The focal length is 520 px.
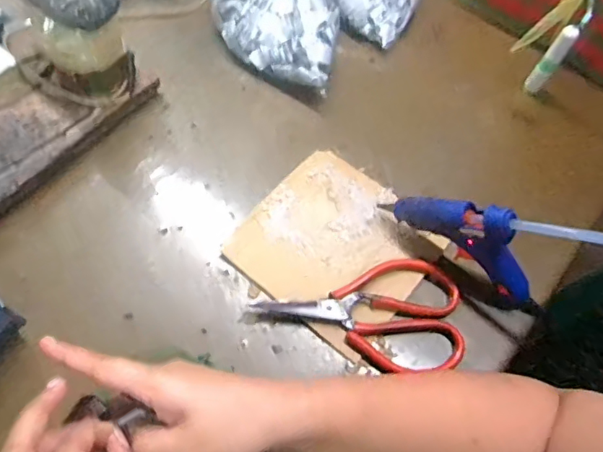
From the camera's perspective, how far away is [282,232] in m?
0.483

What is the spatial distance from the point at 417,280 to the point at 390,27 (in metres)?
0.304

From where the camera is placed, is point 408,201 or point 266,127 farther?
point 266,127

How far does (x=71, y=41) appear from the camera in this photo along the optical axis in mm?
457

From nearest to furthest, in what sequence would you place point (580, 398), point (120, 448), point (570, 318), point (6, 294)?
point (120, 448) → point (580, 398) → point (6, 294) → point (570, 318)

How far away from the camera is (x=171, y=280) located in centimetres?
46.6

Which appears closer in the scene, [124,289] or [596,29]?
[124,289]

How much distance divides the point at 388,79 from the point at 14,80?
39.5 cm

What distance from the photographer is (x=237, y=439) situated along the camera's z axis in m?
0.292

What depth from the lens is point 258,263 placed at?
1.545 feet

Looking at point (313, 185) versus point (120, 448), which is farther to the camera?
point (313, 185)

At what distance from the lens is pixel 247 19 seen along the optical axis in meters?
0.569

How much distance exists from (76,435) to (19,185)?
0.875ft

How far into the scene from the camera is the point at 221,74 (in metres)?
0.587

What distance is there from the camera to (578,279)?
83.6 centimetres

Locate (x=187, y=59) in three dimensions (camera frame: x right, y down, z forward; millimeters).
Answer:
(-131, -191, 594)

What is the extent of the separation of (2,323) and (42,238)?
8.5cm

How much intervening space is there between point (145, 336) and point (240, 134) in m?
0.228

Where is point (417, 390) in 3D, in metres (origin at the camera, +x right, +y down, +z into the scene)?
(0.080, 0.114, 0.367)

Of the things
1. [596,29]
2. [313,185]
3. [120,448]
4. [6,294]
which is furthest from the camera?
[596,29]

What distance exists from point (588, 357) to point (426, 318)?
541 millimetres

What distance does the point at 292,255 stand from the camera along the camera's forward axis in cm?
47.5

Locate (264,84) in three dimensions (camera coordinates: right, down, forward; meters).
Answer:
(-0.041, -0.159, 0.585)
